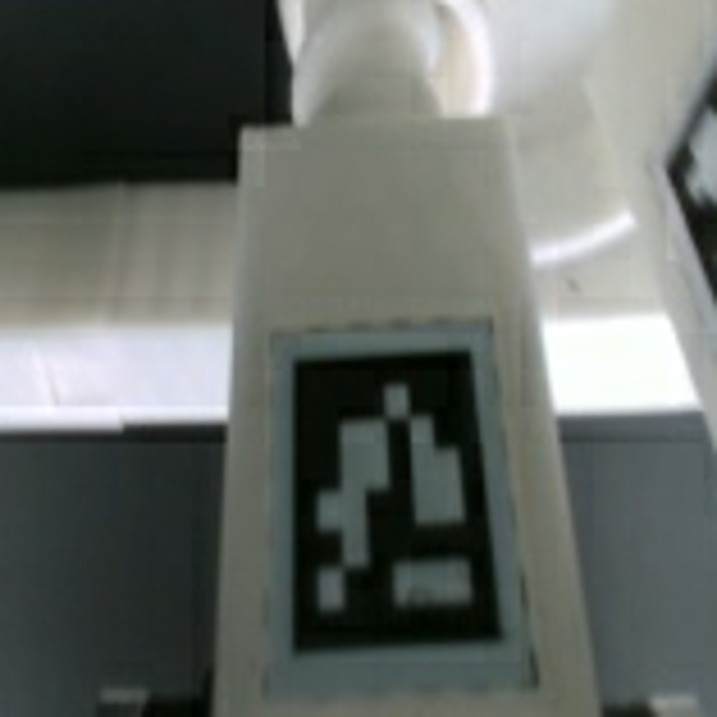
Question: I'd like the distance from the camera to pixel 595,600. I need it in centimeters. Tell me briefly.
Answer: The depth of pixel 595,600 is 28.4 centimeters.

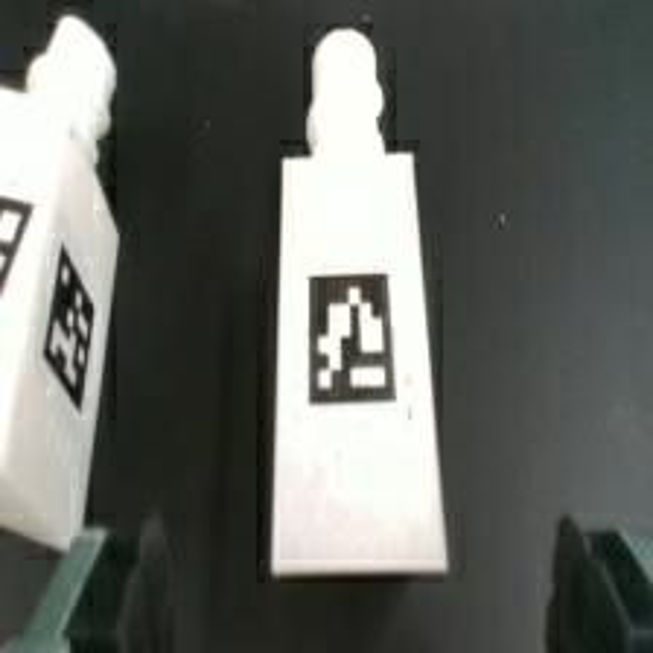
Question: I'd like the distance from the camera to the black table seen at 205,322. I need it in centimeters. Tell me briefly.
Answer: The depth of the black table seen at 205,322 is 14.8 centimeters.

